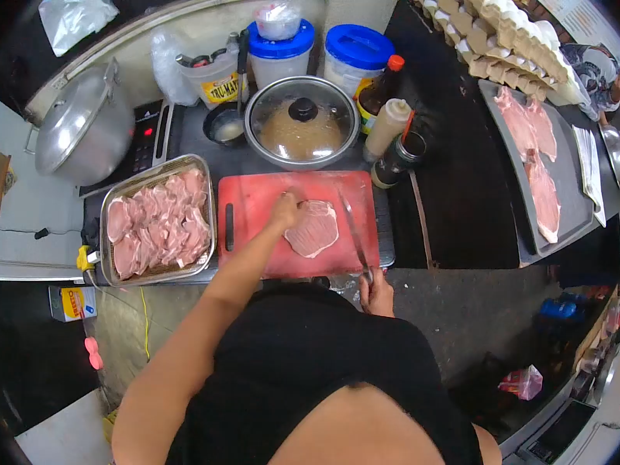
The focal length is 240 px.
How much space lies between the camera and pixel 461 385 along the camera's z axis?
139.8cm

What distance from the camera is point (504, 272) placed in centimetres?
127.1

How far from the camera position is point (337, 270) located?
0.571 meters

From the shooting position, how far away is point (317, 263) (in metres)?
0.561

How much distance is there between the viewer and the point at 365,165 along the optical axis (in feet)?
2.134

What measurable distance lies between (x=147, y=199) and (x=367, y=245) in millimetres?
568

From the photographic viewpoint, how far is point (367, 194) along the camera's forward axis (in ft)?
1.926

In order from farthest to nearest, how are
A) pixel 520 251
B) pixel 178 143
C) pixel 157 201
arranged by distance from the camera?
pixel 178 143 > pixel 157 201 > pixel 520 251

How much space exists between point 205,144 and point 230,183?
5.97 inches

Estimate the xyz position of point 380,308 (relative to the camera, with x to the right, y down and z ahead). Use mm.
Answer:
(137, 147, 430)

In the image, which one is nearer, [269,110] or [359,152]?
[269,110]

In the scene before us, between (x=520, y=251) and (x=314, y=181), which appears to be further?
(x=314, y=181)

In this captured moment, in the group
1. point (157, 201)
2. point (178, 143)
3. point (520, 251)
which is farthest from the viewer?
point (178, 143)

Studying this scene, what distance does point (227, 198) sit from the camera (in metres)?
0.570

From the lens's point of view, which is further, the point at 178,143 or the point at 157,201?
the point at 178,143

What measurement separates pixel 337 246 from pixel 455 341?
1405 mm

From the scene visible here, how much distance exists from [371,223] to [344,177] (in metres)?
0.134

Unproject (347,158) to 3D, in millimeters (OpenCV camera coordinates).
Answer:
(106, -210, 648)

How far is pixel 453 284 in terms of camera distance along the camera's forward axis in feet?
4.272

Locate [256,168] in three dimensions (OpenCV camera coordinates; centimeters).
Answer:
(-14.0, -17.0, 60.1)

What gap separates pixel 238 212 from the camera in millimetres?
564

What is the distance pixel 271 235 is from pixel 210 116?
15.86 inches

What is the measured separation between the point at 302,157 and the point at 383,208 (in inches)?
9.92
